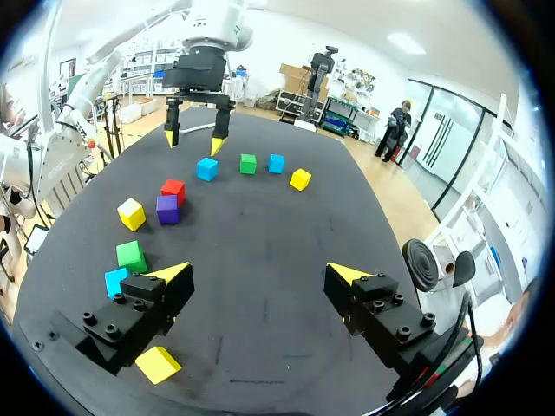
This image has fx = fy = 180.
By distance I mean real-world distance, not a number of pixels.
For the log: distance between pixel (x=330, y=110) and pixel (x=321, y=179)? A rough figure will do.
Straight line: 4.23 meters.
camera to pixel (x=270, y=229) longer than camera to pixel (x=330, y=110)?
no
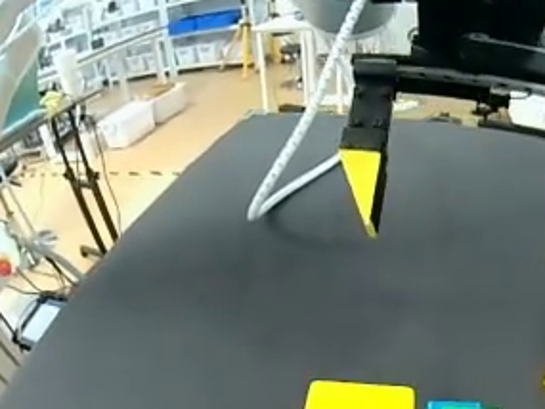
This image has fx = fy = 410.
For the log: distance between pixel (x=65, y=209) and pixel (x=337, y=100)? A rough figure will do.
Straight line: 2.01 meters.
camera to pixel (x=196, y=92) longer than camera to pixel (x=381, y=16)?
yes
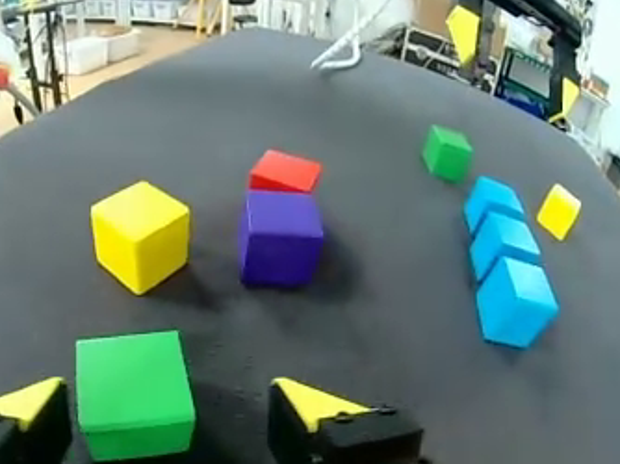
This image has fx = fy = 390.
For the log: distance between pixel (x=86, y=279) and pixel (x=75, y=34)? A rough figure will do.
Straight line: 4.22 meters.
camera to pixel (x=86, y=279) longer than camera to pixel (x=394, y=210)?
no
